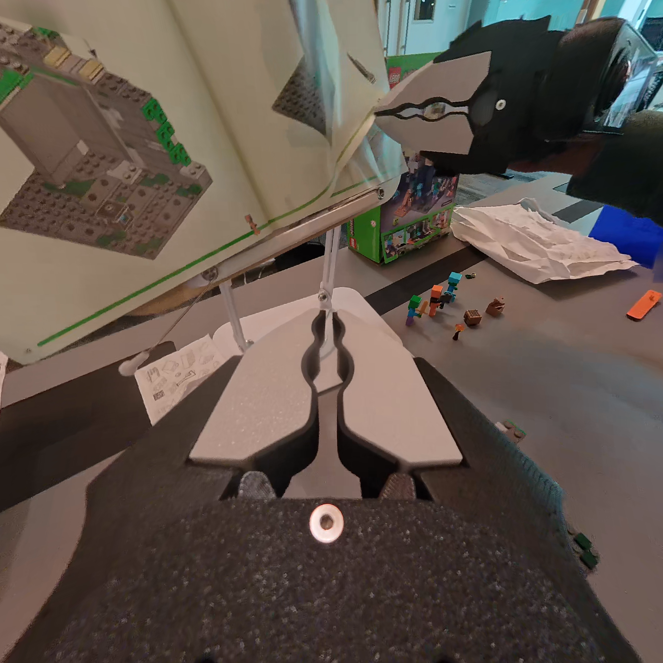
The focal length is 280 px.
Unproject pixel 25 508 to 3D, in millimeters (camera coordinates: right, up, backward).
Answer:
(-275, -159, -250)

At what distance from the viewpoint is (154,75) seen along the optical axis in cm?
16.4

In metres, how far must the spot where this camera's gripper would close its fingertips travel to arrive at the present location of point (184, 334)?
0.330

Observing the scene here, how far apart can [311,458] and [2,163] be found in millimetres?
204

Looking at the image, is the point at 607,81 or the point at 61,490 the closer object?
the point at 607,81

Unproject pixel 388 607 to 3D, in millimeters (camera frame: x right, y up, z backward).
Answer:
(8, -40, -40)

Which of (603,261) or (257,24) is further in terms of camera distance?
(603,261)

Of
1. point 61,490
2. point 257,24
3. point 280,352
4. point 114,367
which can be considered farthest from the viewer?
point 114,367

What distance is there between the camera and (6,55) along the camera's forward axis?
0.429ft

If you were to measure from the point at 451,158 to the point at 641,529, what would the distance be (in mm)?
336

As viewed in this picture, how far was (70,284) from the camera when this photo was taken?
158 mm

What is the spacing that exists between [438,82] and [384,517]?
293mm

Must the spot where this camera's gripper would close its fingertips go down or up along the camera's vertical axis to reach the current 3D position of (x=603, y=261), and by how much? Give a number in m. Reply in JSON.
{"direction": "up", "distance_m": 0.100}

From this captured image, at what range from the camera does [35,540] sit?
23.3 cm

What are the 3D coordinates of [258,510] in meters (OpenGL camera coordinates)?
(-0.013, -0.033, -0.050)

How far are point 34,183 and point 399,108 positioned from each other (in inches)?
10.32

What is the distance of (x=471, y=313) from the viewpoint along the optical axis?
14.89 inches

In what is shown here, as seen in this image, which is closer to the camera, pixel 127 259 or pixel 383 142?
pixel 127 259

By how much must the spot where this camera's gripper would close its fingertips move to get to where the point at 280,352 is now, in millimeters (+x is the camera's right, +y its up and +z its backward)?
(-16, -16, 47)

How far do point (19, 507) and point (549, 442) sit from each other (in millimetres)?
496

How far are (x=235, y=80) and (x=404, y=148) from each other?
0.291 m

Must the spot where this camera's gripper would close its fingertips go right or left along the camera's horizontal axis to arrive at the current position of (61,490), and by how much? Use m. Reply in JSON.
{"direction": "left", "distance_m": 0.250}

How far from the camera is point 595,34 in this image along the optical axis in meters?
0.124

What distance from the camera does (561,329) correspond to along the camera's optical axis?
1.220 ft

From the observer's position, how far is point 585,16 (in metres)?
3.440

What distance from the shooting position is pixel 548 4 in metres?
4.109

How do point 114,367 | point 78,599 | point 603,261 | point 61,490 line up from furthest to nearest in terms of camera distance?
1. point 603,261
2. point 114,367
3. point 61,490
4. point 78,599
